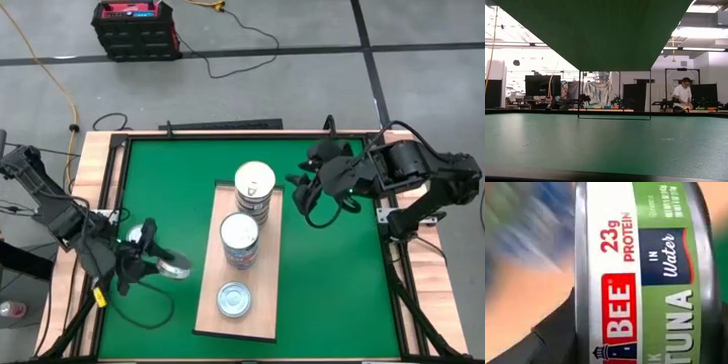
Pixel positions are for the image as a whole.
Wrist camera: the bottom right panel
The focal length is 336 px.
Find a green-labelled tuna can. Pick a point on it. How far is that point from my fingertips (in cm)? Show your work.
Where the fingertips would meet: at (639, 306), depth ≈ 11.0 cm
Green-labelled tuna can: at (648, 296), depth ≈ 7.6 cm
Ahead = object depth − fingertip depth = 7.6 − 11.0 = -3.4 cm
Right of the fingertips ≈ -0.1 cm
Down from the fingertips ≈ -0.8 cm
Straight-line distance = √(ahead² + right² + down²) = √((-3.4)² + (-0.1)² + (-0.8)²) = 3.5 cm
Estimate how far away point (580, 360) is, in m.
0.075
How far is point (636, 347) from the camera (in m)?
0.076
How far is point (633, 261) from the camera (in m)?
0.078
